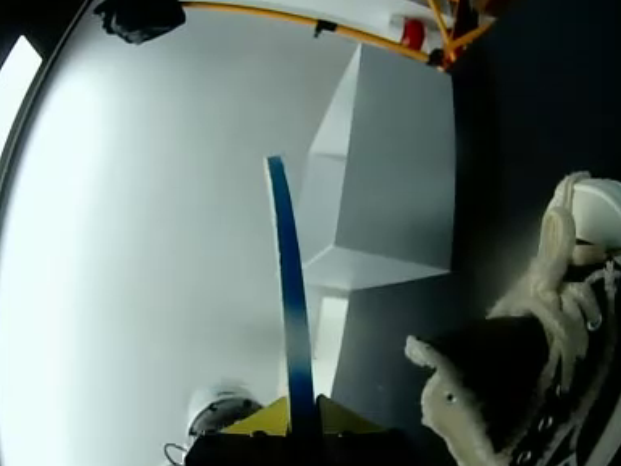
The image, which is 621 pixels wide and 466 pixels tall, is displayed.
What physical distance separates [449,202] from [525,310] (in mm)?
259

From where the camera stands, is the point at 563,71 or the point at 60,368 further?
the point at 60,368

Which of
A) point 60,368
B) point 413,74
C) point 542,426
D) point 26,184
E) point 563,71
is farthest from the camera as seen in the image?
point 26,184

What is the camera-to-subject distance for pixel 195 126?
5.263 ft

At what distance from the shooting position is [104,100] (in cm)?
154.6

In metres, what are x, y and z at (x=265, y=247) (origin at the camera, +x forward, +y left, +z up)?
(1.578, 0.210, -0.066)

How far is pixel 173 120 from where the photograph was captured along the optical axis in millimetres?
1590

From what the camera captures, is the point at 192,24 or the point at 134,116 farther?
the point at 192,24

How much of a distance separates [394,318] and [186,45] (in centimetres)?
191.3

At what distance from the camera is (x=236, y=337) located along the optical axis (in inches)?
58.58

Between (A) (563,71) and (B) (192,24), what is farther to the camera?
(B) (192,24)

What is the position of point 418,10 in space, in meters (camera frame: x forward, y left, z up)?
(1.720, -0.664, 1.410)

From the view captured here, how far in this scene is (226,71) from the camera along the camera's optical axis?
1685 mm

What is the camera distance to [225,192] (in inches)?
62.19

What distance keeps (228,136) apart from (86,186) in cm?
77.8

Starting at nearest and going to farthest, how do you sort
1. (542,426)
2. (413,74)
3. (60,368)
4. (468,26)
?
(542,426) → (413,74) → (60,368) → (468,26)

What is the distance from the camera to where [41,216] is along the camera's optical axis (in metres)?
1.388

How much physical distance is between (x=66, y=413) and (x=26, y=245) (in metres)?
0.914

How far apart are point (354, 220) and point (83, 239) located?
62.23 inches

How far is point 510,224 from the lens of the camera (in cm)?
27.5

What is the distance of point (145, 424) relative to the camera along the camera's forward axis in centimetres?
131.7

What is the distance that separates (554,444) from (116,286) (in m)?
1.674

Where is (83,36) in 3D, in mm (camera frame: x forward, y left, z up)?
(1597, 1462, 1365)
